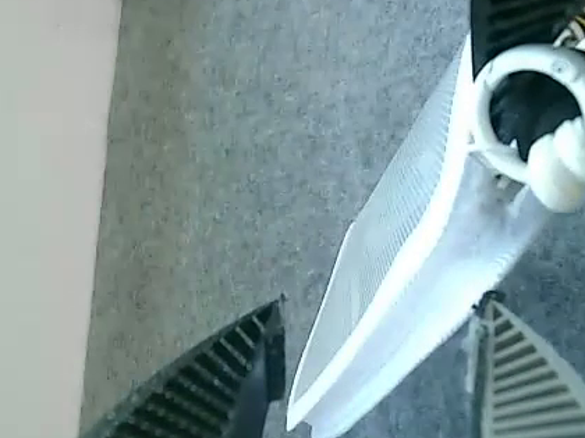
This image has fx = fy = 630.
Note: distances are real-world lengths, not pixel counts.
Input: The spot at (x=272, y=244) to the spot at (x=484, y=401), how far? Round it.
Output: 30 centimetres
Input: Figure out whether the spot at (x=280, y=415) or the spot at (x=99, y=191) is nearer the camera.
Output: the spot at (x=280, y=415)
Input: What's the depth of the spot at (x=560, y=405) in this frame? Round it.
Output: 9 centimetres
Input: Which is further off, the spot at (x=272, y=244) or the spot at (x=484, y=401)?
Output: the spot at (x=272, y=244)
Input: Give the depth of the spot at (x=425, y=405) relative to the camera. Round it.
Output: 31 centimetres
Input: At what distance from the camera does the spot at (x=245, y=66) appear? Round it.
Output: 42 centimetres
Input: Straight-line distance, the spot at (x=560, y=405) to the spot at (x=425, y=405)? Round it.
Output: 23 centimetres
